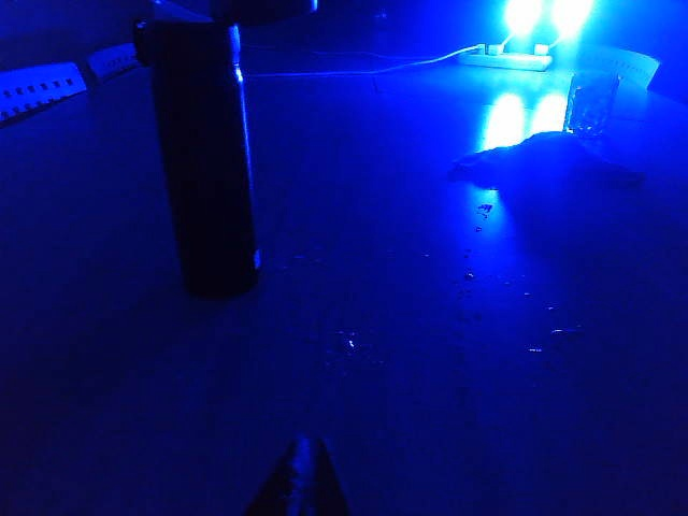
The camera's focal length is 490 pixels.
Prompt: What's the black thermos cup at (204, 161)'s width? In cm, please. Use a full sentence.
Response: For the black thermos cup at (204, 161), the width is 6.1 centimetres.

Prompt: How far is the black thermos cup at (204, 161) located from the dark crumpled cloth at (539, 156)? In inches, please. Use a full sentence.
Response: The distance from the black thermos cup at (204, 161) to the dark crumpled cloth at (539, 156) is 20.5 inches.

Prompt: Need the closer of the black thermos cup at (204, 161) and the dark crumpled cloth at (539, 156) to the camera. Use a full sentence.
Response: Between the black thermos cup at (204, 161) and the dark crumpled cloth at (539, 156), the lens is nearest to the black thermos cup.

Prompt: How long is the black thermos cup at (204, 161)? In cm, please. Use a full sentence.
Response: At its longest, the black thermos cup at (204, 161) measures roughly 20.5 centimetres.

